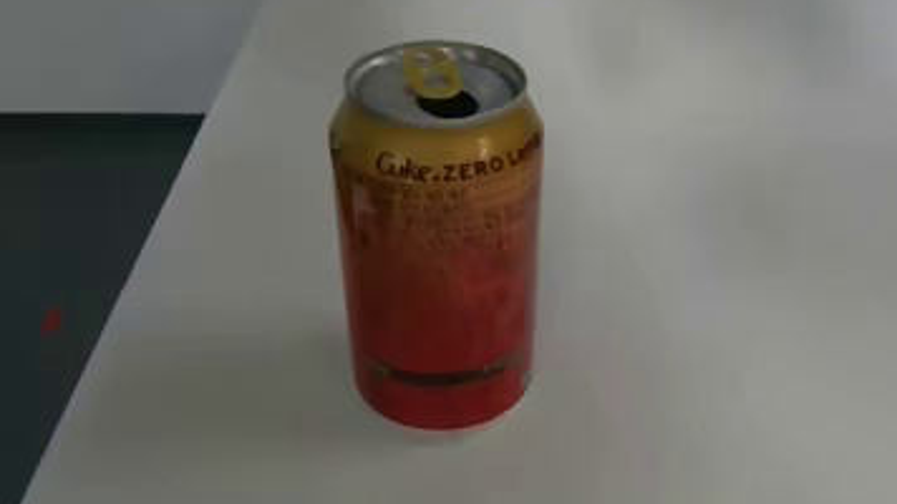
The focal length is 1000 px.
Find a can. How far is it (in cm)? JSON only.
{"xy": [437, 175], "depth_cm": 28.2}
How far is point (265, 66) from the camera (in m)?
0.578
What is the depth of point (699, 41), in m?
0.641
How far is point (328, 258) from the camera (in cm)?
43.0
